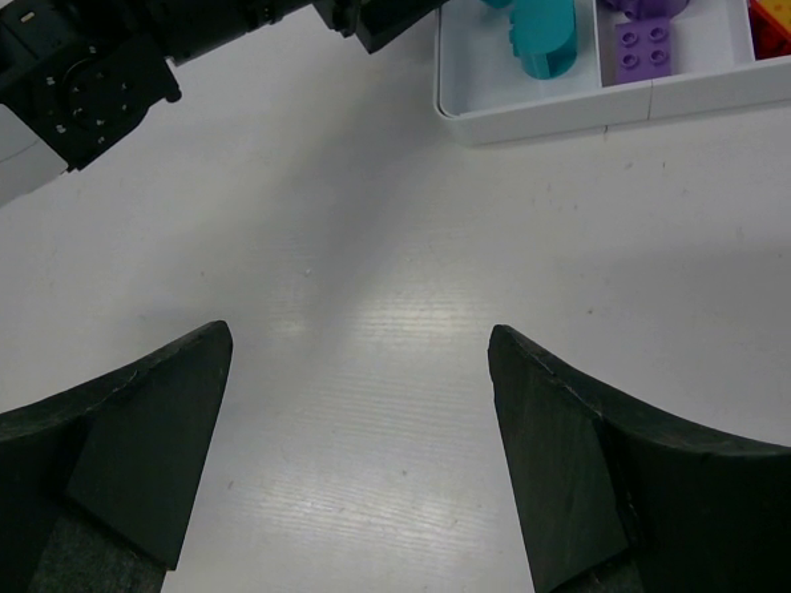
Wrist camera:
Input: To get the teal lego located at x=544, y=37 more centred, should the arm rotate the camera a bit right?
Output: yes
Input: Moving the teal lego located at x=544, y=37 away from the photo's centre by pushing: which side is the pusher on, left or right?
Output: left
